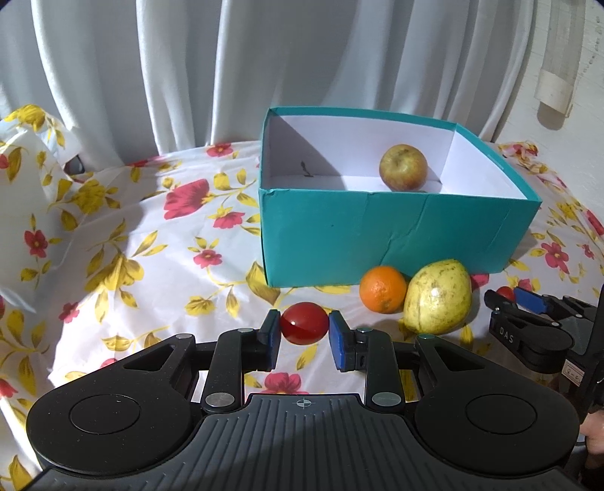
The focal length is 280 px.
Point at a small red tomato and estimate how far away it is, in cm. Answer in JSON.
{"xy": [304, 328], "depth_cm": 12.9}
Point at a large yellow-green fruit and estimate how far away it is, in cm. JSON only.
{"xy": [438, 298], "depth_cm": 20.4}
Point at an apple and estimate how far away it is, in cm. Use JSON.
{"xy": [403, 167], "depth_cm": 34.9}
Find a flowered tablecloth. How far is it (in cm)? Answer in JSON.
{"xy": [151, 234], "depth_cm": 31.2}
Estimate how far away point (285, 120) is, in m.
0.347
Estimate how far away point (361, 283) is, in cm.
24.5
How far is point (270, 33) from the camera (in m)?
0.337
